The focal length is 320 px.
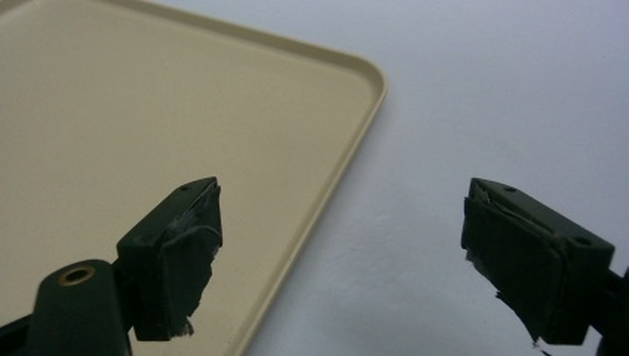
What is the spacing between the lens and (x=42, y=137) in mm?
221

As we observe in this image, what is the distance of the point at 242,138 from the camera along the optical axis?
216mm

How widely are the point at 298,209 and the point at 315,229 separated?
15 mm

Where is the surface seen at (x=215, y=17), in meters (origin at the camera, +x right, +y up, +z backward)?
(-0.093, 0.152, -0.303)

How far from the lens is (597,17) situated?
0.293 metres

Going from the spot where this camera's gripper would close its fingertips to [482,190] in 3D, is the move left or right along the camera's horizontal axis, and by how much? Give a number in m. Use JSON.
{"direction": "right", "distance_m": 0.036}

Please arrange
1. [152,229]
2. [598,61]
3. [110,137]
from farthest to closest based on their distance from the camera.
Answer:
[598,61] > [110,137] > [152,229]

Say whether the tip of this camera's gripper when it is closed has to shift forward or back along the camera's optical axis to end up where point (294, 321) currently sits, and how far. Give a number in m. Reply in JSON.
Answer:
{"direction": "forward", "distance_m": 0.043}

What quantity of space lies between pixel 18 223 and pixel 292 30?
0.793 feet

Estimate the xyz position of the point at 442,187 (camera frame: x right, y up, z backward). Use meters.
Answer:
(0.078, -0.006, -0.195)

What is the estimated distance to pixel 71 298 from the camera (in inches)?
2.22

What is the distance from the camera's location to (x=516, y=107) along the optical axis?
23.0 cm

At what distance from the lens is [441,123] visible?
0.729ft

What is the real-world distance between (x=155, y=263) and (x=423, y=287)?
13.7 centimetres

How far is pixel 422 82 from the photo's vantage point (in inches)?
9.66

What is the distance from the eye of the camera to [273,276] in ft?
0.546

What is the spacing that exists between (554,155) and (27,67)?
0.402 m

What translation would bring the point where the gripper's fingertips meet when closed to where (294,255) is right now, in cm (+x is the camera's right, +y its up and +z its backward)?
(-1.9, -3.3, -5.0)

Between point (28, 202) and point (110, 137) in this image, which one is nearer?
point (28, 202)

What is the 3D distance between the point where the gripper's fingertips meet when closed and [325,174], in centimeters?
8.7

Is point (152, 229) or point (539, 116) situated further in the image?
point (539, 116)

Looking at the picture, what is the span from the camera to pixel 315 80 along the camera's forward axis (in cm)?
24.5

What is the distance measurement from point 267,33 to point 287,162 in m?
0.127

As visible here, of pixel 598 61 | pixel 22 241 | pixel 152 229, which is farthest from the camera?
pixel 598 61

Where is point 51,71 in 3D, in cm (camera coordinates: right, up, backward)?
(-21.3, 8.6, -25.9)

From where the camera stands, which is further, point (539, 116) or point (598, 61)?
point (598, 61)

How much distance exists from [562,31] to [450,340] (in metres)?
0.288
